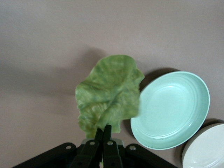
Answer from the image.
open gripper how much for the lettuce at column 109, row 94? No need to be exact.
80mm
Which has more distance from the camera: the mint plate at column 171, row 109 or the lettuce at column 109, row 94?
The mint plate
